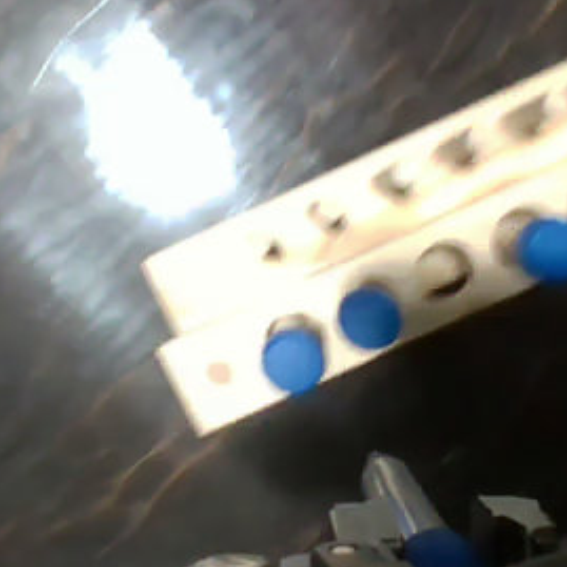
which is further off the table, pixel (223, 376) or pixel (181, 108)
Pixel (223, 376)
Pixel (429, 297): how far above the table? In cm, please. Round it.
Around 8 centimeters
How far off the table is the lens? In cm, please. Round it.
Around 41 centimeters
